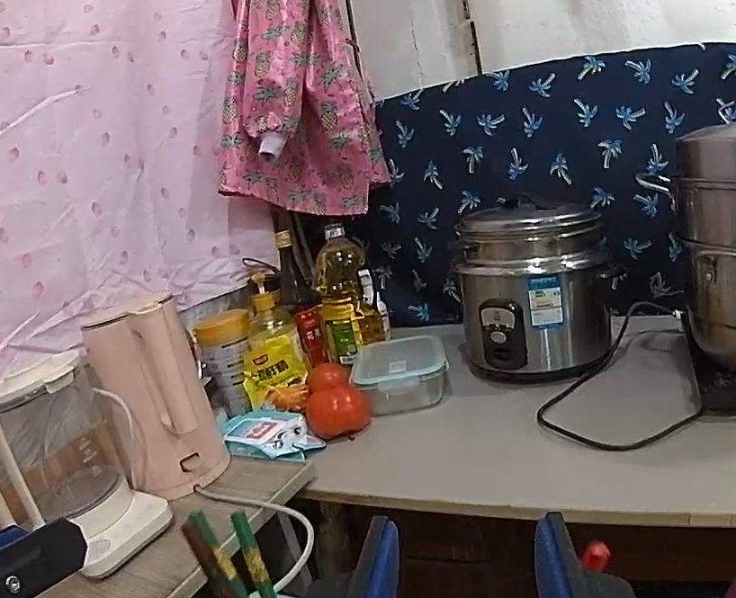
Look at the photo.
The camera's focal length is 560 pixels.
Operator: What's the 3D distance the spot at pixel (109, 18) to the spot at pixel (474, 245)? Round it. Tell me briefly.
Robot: Looks like 0.79 metres.
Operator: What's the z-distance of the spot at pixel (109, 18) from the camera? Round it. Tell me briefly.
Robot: Maybe 0.86 metres.
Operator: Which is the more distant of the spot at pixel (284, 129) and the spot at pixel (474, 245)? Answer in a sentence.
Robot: The spot at pixel (284, 129) is deeper.
